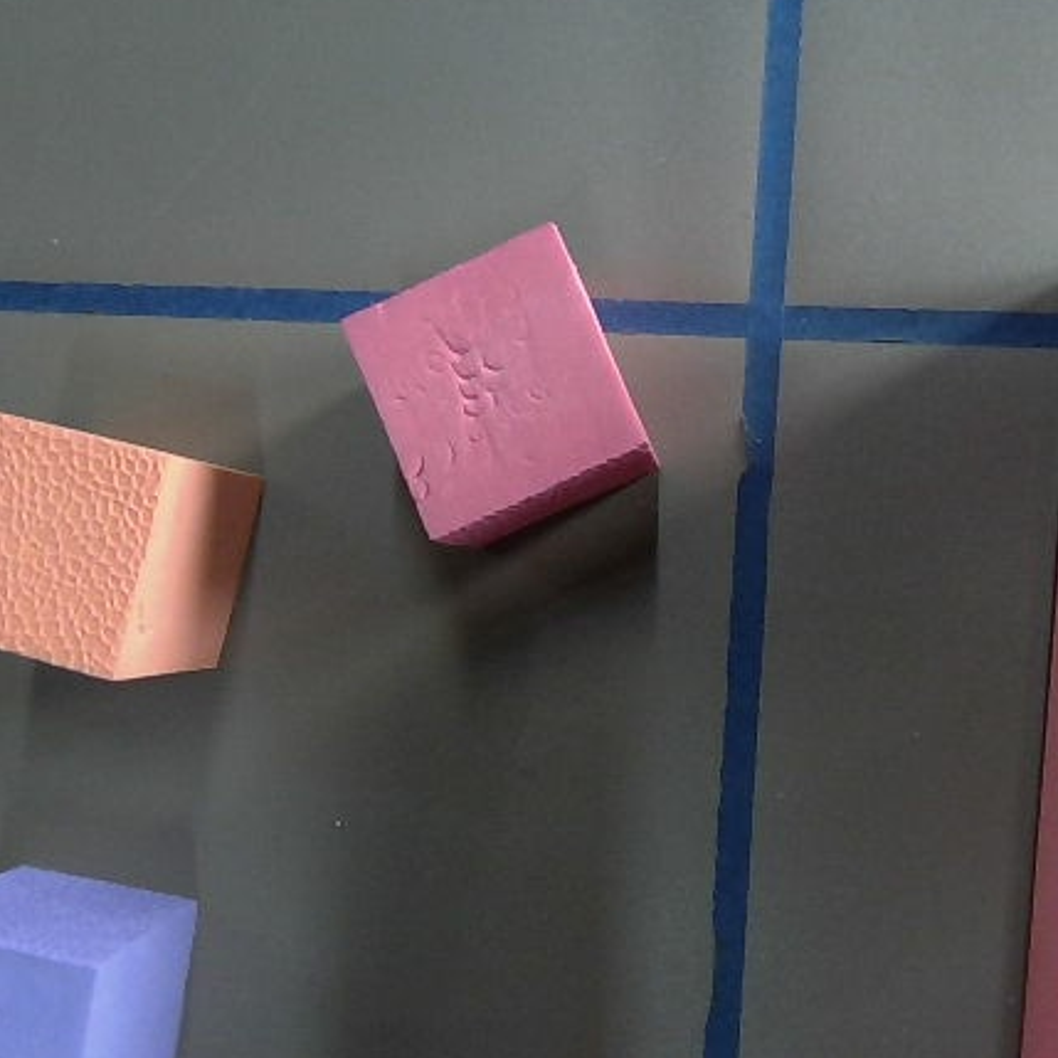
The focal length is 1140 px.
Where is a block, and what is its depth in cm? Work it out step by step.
Location: (496, 388)
Endpoints: (389, 438), (605, 346)
Size in pixels = √((605 - 389)² + (438 - 346)²) = 235 px
Actual size ≈ 5.9 cm
Depth = focal length · actual size / size in pixels = 1140 · 5.9 / 235 = 28.6 cm
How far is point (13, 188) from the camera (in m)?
0.36
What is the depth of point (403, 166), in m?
0.35
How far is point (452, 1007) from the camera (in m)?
0.34
